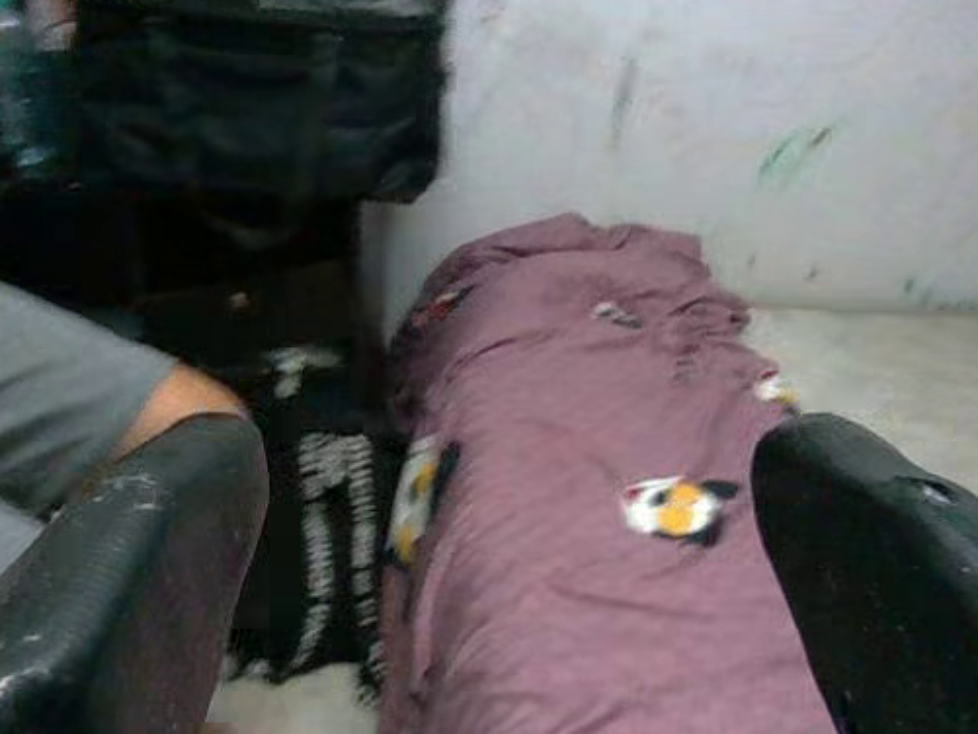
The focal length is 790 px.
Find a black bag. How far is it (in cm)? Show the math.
Position in the image: (282, 73)
Opposite edges: (73, 72), (442, 72)
Apparent span = 442 − 73 = 369 px
True span ≈ 43.1 cm
Distance = focal length × true span / apparent span = 790 × 43.1 / 369 = 92.3 cm
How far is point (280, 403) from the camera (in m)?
1.121
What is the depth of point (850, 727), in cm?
8.0
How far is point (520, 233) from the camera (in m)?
1.322
